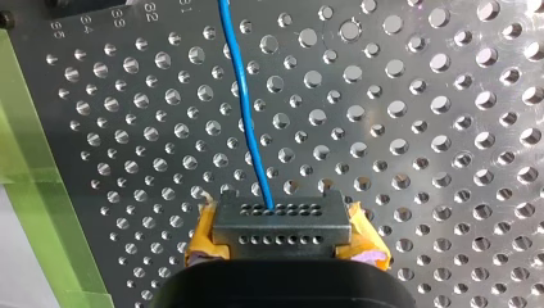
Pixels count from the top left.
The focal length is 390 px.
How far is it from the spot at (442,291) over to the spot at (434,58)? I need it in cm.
They're about 13.5 cm apart.
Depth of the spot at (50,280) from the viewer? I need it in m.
Looks like 0.301 m.
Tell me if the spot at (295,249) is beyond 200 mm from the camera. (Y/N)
N
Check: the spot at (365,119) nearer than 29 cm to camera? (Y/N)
Y
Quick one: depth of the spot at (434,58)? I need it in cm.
It's 18.4 cm away.
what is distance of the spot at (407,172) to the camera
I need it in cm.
Close to 20.5 cm.
